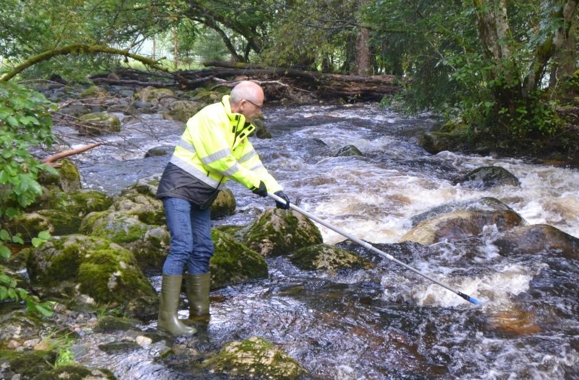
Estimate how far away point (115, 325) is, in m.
4.504
